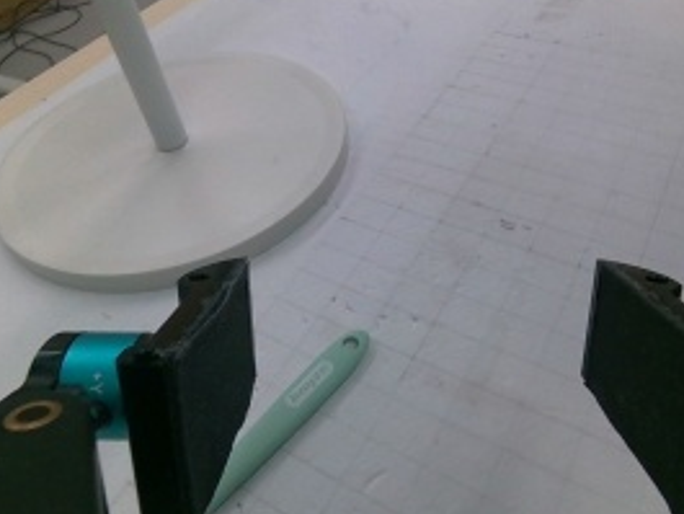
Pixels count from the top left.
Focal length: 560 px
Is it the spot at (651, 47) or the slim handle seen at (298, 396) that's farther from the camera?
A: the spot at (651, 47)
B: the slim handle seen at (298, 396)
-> A
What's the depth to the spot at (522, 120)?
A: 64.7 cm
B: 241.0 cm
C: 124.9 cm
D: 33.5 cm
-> D
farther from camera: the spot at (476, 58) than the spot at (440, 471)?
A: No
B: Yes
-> B
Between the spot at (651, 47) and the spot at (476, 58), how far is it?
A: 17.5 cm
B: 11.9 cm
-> B
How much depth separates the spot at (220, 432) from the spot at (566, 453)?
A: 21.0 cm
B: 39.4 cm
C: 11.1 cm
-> C
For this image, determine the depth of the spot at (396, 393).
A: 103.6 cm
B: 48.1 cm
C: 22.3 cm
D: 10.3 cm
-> C
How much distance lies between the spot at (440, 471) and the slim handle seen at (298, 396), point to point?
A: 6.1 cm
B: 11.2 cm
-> A
